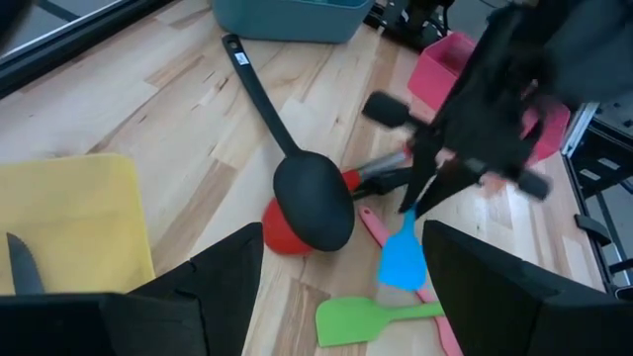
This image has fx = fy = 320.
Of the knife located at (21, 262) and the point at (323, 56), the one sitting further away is the point at (323, 56).
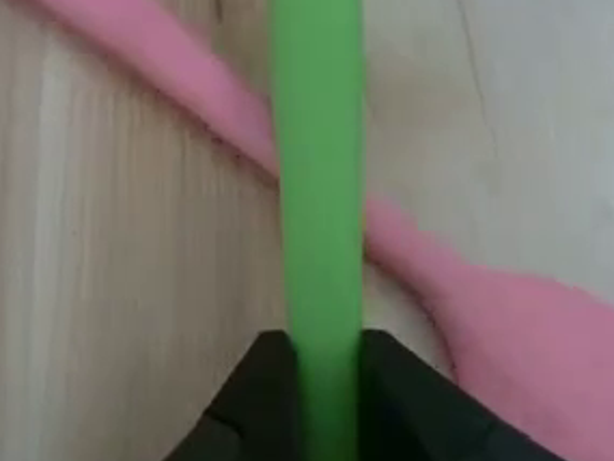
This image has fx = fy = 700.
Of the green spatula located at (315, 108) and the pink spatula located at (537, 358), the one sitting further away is the pink spatula.
